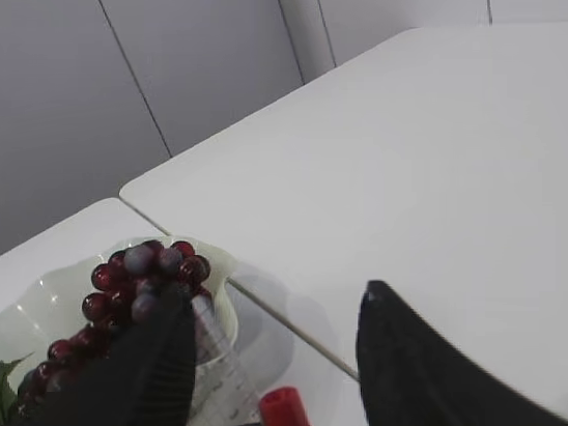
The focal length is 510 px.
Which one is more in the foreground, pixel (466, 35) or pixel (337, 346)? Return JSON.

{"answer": "pixel (337, 346)"}

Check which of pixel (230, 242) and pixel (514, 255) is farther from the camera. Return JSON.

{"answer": "pixel (230, 242)"}

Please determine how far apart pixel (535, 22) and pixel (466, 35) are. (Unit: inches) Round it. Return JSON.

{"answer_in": 4}

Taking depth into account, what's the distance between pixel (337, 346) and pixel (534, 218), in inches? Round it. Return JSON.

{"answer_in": 7}

